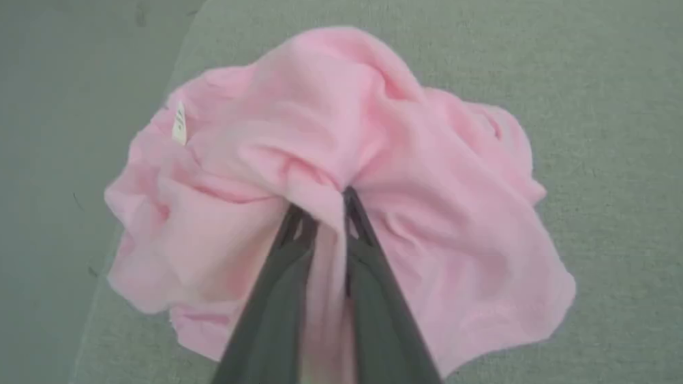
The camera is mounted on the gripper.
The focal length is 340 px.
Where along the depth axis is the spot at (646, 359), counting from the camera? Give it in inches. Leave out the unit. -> 6.4
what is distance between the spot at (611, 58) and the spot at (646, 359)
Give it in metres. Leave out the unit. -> 0.179
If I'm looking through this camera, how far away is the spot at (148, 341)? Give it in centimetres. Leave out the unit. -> 16.5
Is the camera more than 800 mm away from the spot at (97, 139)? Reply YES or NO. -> NO
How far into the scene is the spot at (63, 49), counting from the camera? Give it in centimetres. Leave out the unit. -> 65.8
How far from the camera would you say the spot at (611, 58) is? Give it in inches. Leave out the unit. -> 8.8
